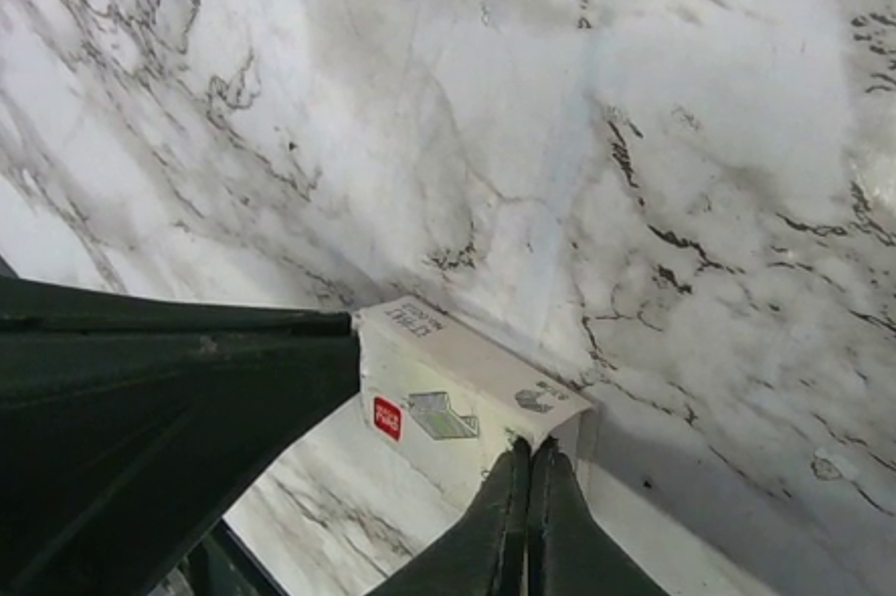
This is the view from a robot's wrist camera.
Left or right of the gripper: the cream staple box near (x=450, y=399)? Left
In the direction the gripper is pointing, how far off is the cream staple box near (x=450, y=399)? 13 millimetres
